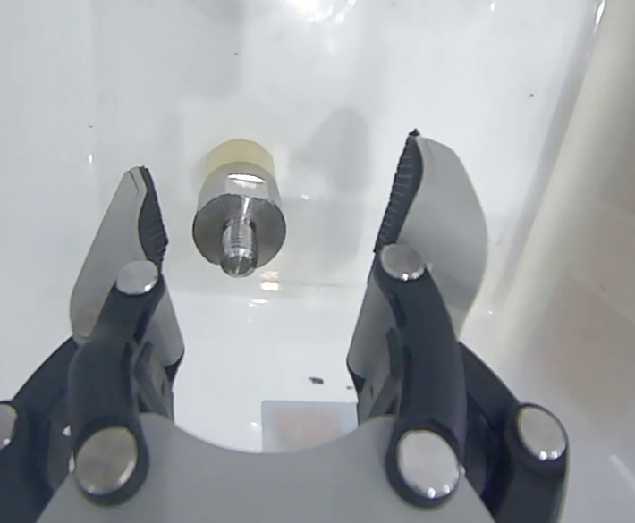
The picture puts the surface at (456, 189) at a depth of 10.0 cm.
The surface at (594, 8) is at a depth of 13.5 cm.
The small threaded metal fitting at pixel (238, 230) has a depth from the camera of 11.0 cm.
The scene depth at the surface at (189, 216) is 15.9 cm.
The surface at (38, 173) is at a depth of 14.0 cm.
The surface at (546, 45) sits 14.0 cm from the camera.
